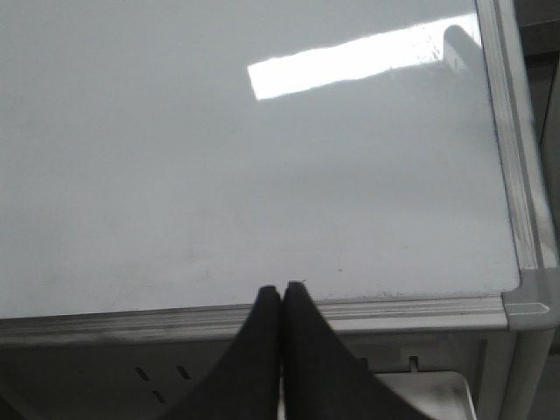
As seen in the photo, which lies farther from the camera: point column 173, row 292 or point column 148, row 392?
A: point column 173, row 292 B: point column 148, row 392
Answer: B
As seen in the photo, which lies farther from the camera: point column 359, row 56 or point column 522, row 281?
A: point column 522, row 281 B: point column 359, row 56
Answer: B
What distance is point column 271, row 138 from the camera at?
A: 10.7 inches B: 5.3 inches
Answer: A
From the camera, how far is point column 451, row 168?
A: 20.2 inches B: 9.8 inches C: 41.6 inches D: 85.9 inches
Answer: B
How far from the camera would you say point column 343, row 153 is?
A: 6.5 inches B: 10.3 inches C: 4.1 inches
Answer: B
